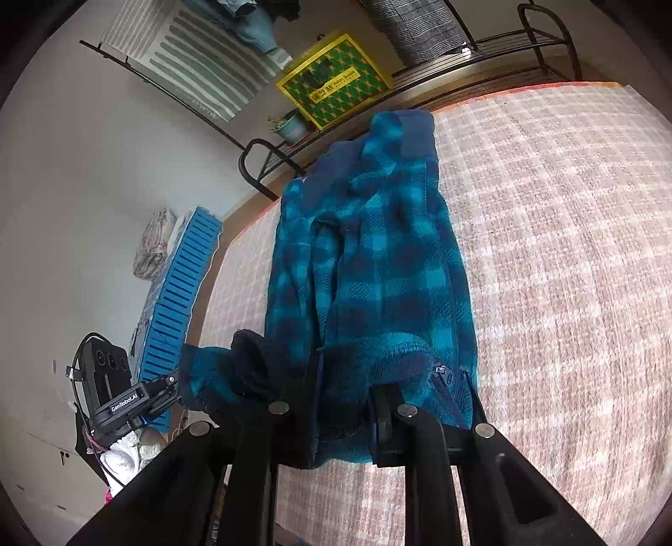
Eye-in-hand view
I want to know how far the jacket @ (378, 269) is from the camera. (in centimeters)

23.0 centimeters

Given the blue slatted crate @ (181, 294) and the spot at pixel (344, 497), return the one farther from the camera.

The blue slatted crate @ (181, 294)

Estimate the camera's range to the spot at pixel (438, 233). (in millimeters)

212 millimeters

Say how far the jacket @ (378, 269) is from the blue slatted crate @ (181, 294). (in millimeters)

1777 millimeters

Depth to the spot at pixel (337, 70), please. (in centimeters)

59.0 centimeters

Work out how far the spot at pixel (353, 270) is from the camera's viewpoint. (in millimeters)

239 millimeters

